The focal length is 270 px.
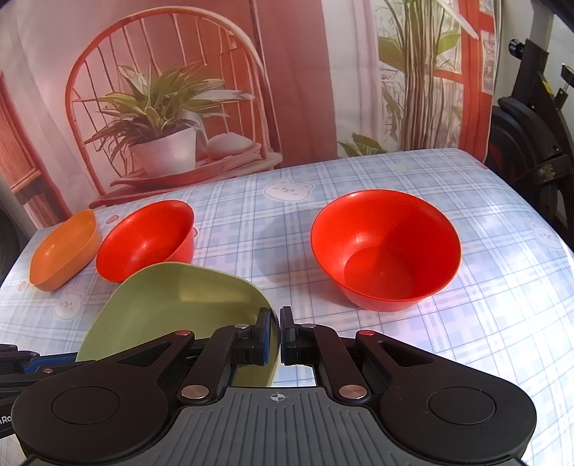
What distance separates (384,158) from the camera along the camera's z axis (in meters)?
0.37

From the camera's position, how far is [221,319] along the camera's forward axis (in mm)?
179

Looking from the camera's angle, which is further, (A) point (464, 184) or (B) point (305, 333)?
(A) point (464, 184)

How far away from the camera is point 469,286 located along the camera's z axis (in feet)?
0.63

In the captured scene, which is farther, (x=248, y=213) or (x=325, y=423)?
(x=248, y=213)

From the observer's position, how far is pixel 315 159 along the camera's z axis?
518 mm

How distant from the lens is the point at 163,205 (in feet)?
0.94

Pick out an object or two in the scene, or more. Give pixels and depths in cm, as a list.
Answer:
- tablecloth (502,305): 17.0 cm

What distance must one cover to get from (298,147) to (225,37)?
0.837 feet

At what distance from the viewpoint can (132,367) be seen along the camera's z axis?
0.203 feet

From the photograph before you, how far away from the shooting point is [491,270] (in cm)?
19.6

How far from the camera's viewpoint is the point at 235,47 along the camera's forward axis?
0.34 metres

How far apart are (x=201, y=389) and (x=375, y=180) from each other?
333 mm

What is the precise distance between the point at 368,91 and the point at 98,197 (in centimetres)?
62.2

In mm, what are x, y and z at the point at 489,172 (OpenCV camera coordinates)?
(342, -124, 313)

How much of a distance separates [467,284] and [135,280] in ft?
0.91

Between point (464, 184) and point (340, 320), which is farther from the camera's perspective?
point (464, 184)

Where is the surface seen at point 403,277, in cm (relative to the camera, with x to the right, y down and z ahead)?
(11.2, 2.4, 21.5)
